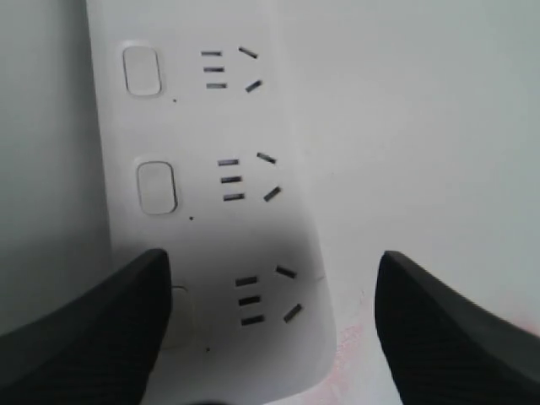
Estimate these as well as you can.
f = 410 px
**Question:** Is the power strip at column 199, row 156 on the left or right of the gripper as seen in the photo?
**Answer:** left

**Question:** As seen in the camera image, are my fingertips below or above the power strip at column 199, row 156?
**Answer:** below

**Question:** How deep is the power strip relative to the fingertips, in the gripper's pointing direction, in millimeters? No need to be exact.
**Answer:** 38 mm

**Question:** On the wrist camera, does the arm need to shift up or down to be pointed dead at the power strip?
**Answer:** up

